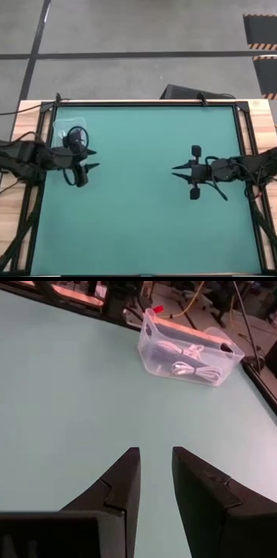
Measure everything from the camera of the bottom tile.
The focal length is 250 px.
fingertips—the bin at (x=158, y=337) distance? Tell me briefly.

My estimate: 387 millimetres.

